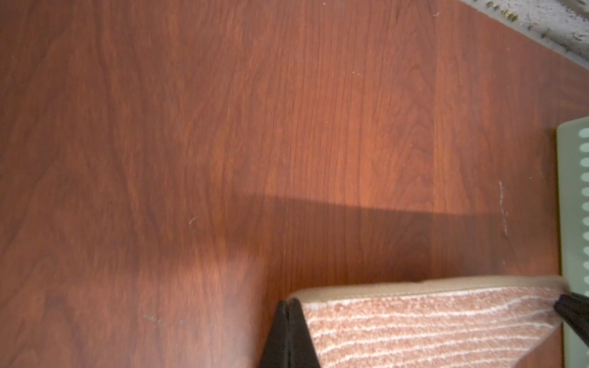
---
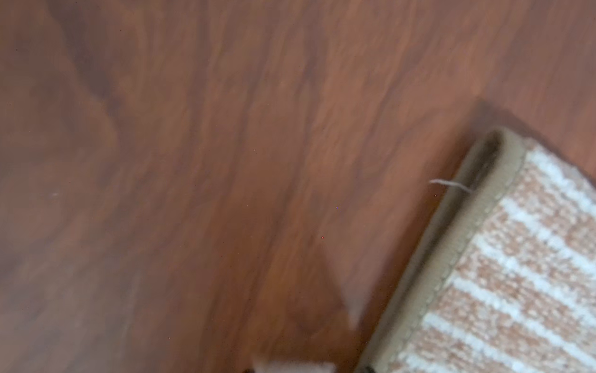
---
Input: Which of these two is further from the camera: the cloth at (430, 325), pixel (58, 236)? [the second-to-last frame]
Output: Looks like the cloth at (430, 325).
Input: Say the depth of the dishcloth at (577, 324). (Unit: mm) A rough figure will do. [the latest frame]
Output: Close to 106mm.
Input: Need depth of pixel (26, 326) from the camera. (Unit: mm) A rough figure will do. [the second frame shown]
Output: Estimated at 85mm.
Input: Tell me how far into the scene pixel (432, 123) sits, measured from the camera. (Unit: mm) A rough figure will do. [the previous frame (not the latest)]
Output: The depth is 183mm.
